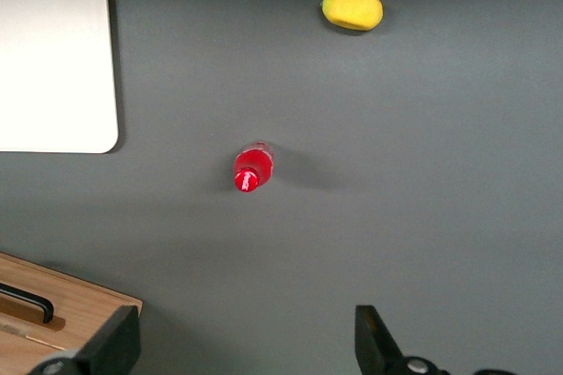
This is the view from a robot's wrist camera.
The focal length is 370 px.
fingertip plane to the bottle (metres) ... 0.279
Up or down in image to aim the gripper at the bottle ... up
